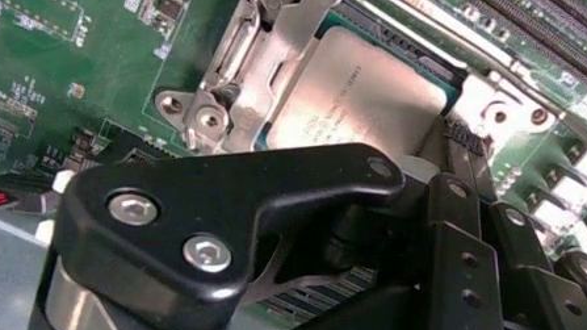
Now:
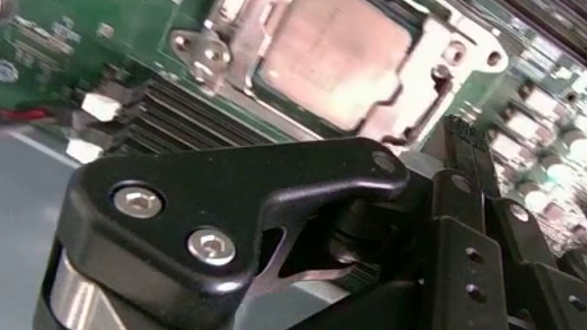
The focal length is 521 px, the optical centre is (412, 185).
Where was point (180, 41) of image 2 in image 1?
[168, 102]
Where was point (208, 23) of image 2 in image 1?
[202, 83]
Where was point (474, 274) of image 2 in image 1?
on the gripper
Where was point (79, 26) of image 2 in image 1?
[42, 86]
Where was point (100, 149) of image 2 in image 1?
hidden
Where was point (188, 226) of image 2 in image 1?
on the gripper
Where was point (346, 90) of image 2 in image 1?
hidden
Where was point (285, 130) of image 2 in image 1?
hidden
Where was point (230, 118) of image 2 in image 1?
hidden
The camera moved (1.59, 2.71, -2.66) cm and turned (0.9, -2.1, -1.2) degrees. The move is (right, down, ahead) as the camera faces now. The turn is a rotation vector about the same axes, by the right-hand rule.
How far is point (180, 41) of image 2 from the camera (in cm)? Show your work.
Same point in image 1: (168, 102)
Lens distortion: small
With the camera's turn undone = (168, 102) rotated by (-0.9, 2.1, 1.2) degrees = (193, 107)
Shift in y = 107 - 41 = 66 px
Pixels from centre = 107 - 185 = -78 px
Depth = (focal length * move down - pixels from centre * move ahead) / shift = (521 * 2.71 - (-78) * (-2.66)) / 66 = (1411.91 - 207.48) / 66 = 1204.43 / 66 = 18.2 cm
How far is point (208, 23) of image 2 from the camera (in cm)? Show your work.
Same point in image 1: (202, 83)
Lens distortion: small
With the camera's turn undone = (202, 83) rotated by (-0.9, 2.1, 1.2) degrees = (227, 89)
Shift in y = 89 - 23 = 66 px
Pixels from centre = 89 - 185 = -96 px
Depth = (focal length * move down - pixels from centre * move ahead) / shift = (521 * 2.71 - (-96) * (-2.66)) / 66 = (1411.91 - 255.36) / 66 = 1156.55 / 66 = 17.5 cm
